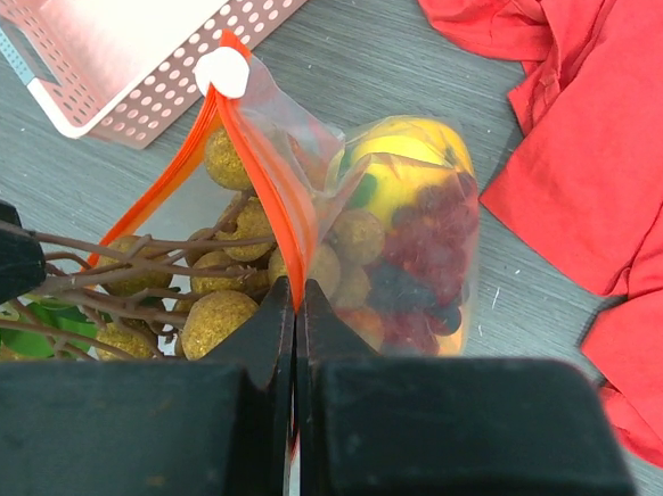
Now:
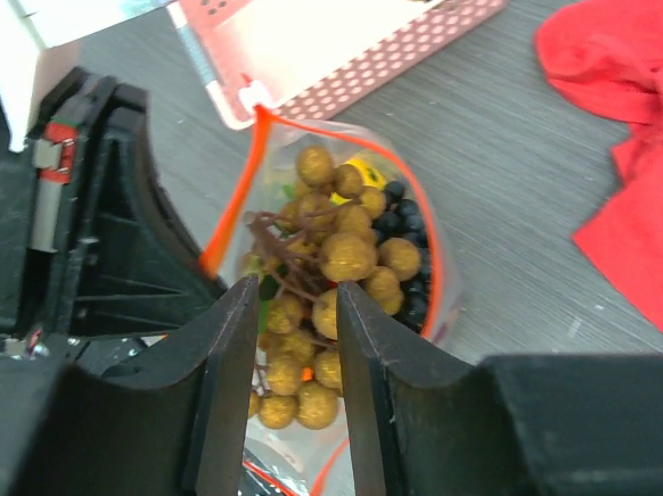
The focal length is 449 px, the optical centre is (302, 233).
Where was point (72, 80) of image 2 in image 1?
moved
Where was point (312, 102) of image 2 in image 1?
[165, 88]
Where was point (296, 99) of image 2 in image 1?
[142, 87]
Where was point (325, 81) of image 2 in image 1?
[171, 60]
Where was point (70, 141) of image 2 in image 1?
out of view
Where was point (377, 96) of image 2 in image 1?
hidden
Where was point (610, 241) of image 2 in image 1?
[519, 198]
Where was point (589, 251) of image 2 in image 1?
[500, 213]
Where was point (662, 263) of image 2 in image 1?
[573, 214]
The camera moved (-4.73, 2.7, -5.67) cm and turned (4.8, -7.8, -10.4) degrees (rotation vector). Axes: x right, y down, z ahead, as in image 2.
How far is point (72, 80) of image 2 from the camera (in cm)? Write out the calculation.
In image 1: it moved, so can't triangulate
Estimated depth ≈ 15.7 cm
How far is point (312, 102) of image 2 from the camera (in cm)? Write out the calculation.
In image 1: (165, 88)
Lens distortion: small
Without the rotation = (165, 88) rotated by (-4.8, 7.8, 10.4) degrees = (255, 116)
Parallax in x = 255 - 312 = -57 px
Pixels from centre = 255 - 302 = -47 px
Depth = (focal length · move right - pixels from centre · move ahead) / parallax = (449 · (-4.73) - (-47) · (-5.67)) / (-57) = (-2123.77 - 266.49) / (-57) = -2390.26 / (-57) = 41.9 cm
